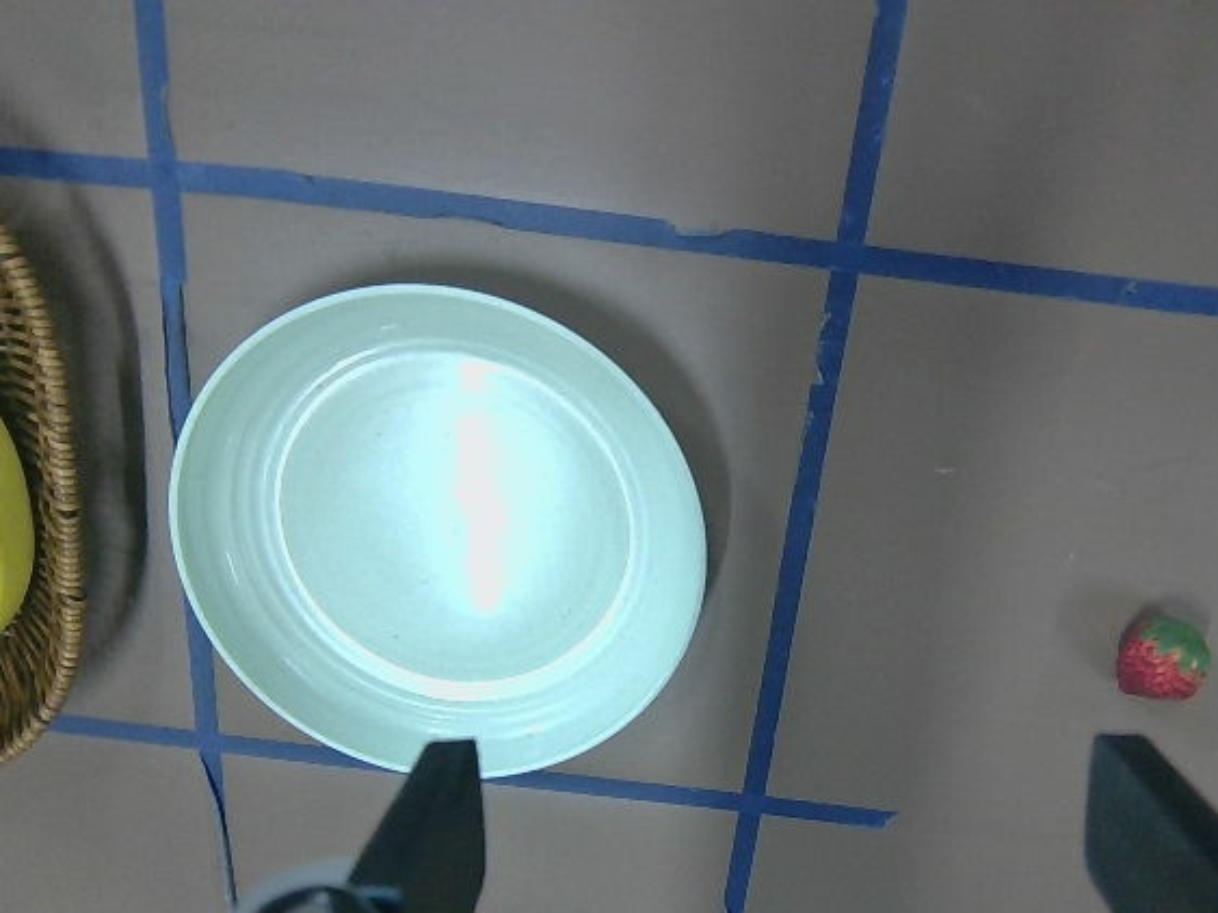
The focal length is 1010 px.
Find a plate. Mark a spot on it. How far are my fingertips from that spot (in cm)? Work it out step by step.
Where the fingertips would meet: at (781, 762), depth ≈ 15.9 cm
Plate: at (435, 513), depth ≈ 38.6 cm
Ahead = object depth - fingertip depth = 38.6 - 15.9 = 22.7 cm
Right of the fingertips ≈ -11.6 cm
Down from the fingertips ≈ -4.0 cm
Total distance = √(ahead² + right² + down²) = √(22.7² + (-11.6)² + (-4.0)²) = 25.8 cm
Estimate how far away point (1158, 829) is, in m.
0.121
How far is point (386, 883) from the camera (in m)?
0.108
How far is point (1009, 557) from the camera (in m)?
0.394
